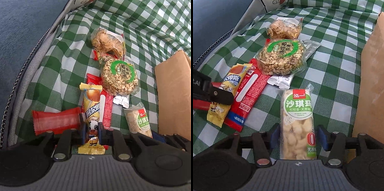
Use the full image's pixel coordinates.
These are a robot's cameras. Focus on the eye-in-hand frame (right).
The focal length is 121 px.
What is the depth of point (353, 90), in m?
0.211
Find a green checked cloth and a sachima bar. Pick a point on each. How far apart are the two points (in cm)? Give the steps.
Green checked cloth: pixel (334, 67), depth ≈ 23.7 cm
Sachima bar: pixel (297, 119), depth ≈ 13.2 cm
Gap across the image ≈ 11.4 cm
Depth gap = 23.7 - 13.2 = 10.5 cm
Straight-line distance = √(gap across the image² + depth gap²) = √(11.4² + 10.5²) = 15.5 cm
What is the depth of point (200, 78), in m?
0.078
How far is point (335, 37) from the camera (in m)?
0.290
